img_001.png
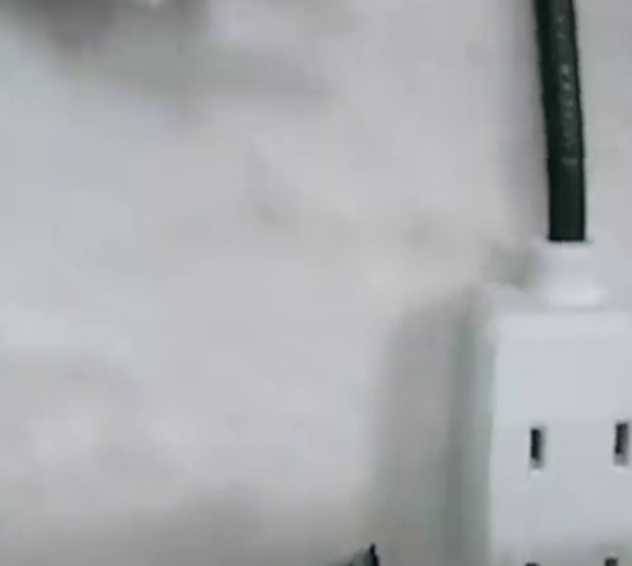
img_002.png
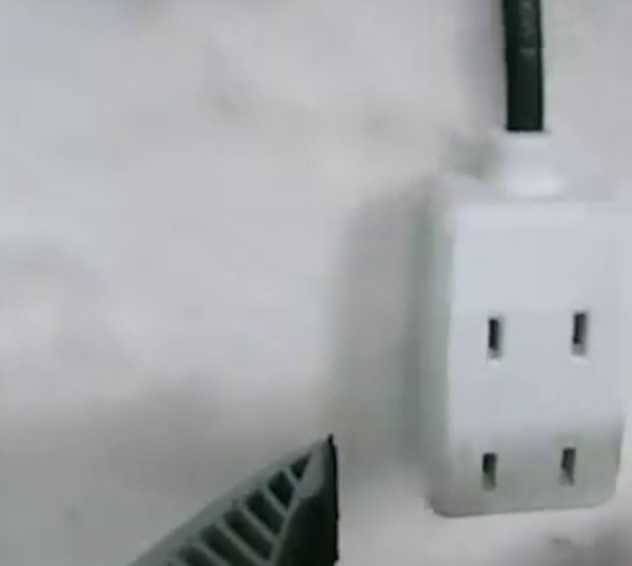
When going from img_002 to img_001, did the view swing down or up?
up
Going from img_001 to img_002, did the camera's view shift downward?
yes
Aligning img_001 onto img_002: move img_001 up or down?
up
